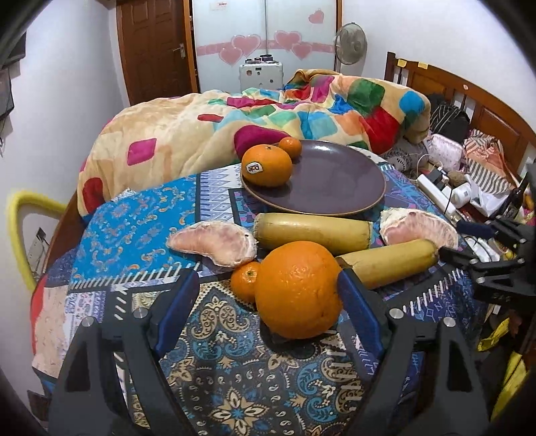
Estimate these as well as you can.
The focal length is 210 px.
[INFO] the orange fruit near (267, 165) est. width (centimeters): 6.0
